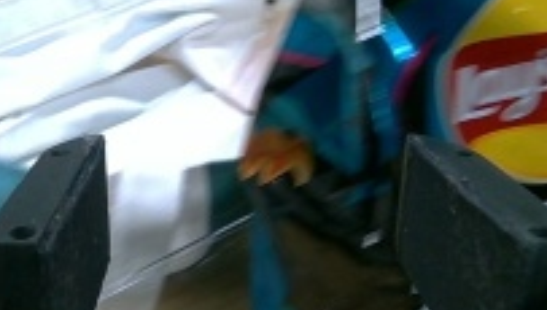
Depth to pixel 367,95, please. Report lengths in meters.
0.155 meters
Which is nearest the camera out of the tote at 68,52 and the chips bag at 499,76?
the chips bag
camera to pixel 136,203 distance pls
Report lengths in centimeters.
20.3 centimeters
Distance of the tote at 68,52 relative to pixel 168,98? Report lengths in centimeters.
7.6 centimeters
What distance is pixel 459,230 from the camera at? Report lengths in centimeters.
8.7 centimeters
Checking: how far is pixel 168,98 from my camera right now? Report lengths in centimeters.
41.0 centimeters
